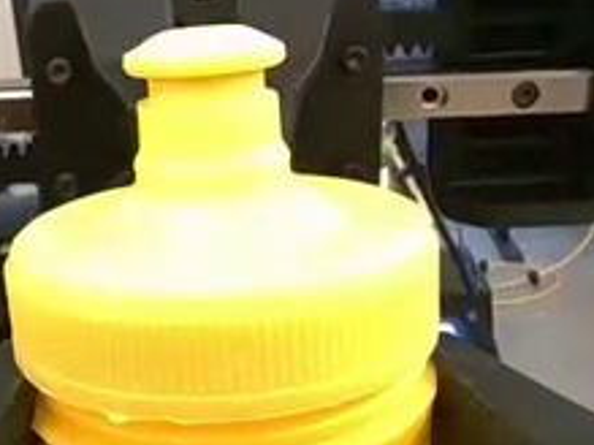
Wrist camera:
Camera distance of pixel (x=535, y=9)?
19.8 cm.
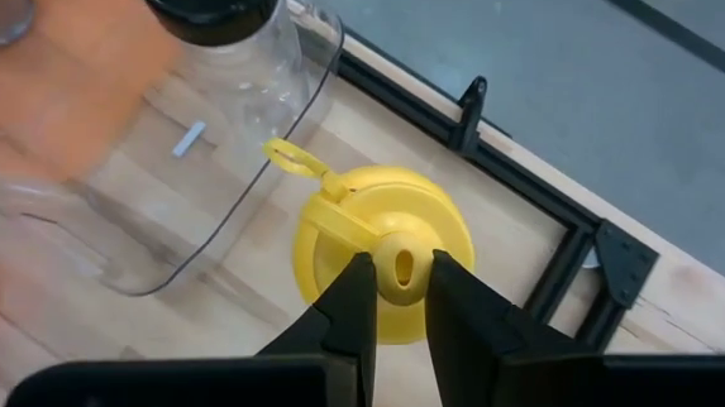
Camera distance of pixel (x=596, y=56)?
139.3 cm.
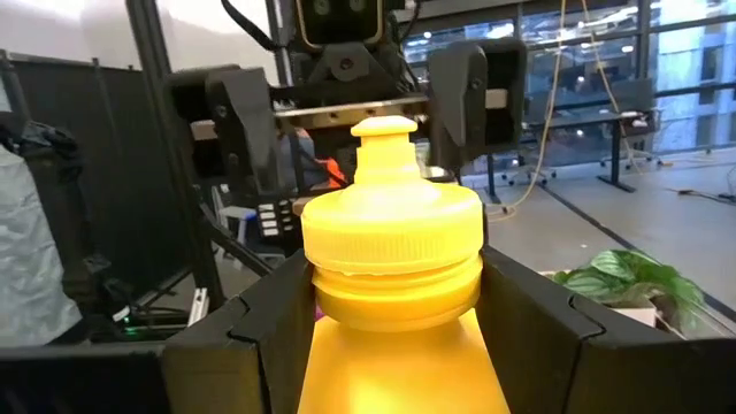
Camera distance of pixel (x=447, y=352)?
8.4 cm.
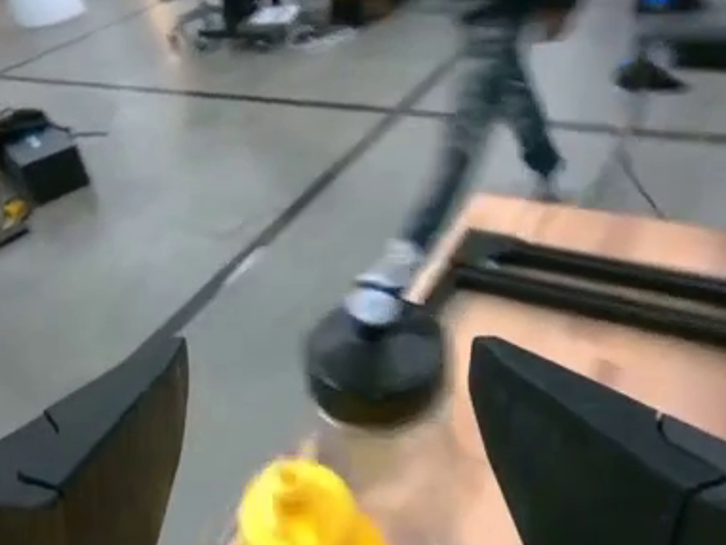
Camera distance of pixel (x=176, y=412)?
9.3 cm.
